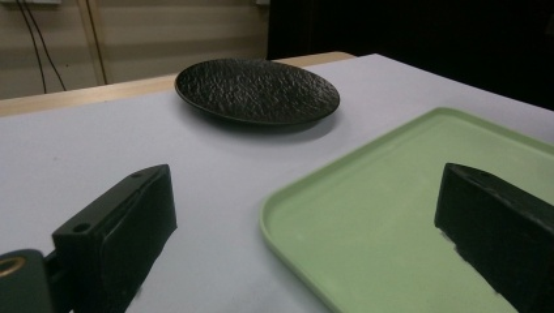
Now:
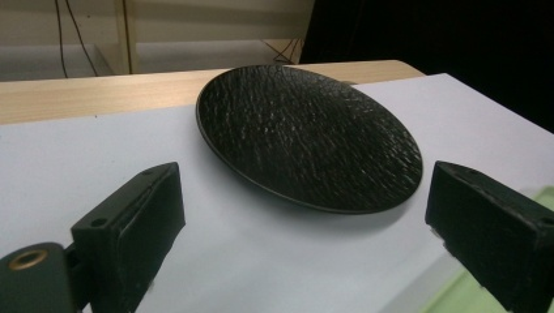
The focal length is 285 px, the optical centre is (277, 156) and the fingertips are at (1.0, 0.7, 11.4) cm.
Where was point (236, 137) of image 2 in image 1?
[205, 99]
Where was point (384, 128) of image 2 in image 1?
[315, 86]
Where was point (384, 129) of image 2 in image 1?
[315, 87]
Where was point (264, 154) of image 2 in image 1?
[226, 107]
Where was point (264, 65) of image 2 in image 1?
[221, 59]
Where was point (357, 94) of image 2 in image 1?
[294, 69]
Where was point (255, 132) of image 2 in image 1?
[219, 97]
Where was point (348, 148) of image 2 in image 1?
[288, 100]
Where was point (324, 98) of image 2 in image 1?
[270, 75]
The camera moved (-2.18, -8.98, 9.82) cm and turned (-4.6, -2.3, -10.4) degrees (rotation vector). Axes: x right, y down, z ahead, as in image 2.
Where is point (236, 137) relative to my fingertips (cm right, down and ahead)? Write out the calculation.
Match in image 1: (205, 99)
Lens distortion: small
Corrected for the turn = (205, 99) rotated by (4.6, 2.3, 10.4) degrees = (229, 64)
Parallax in y = 64 - 137 = -73 px
Pixels from centre = 64 - 156 = -92 px
Depth = (focal length * move down - pixels from centre * move ahead) / parallax = (285 * (-8.98) - (-92) * 9.82) / (-73) = (-2559.3 - (-903.44)) / (-73) = -1655.86 / (-73) = 22.7 cm
Right of the camera = (x - centre x) * depth / focal length = (236 - 277) * 22.7 / 285 = -3.3 cm
Down from the camera = (y - centre y) * depth / focal length = (137 - 156) * 22.7 / 285 = -1.5 cm
Offset = (right, down, depth) - fingertips = (-3.3, -1.5, 22.7) - (1.0, 0.7, 11.4) = (-4.3, -2.2, 11.3) cm
Is that point where the fingertips would close? no
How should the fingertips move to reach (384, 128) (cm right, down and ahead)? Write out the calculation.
Match in image 1: (315, 86)
Lens distortion: small
Corrected for the turn = (315, 86) rotated by (4.6, 2.3, 10.4) degrees = (342, 70)
Parallax in y = 70 - 128 = -58 px
Pixels from centre = 70 - 156 = -86 px
Depth = (focal length * move down - pixels from centre * move ahead) / parallax = (285 * (-8.98) - (-86) * 9.82) / (-58) = (-2559.3 - (-844.52)) / (-58) = -1714.78 / (-58) = 29.6 cm
Right of the camera: about 11.3 cm
Down from the camera: about -3.0 cm
Offset = (right, down, depth) - fingertips = (11.3, -3.0, 29.6) - (1.0, 0.7, 11.4) = (10.3, -3.7, 18.2) cm
Is that point where the fingertips would close? no
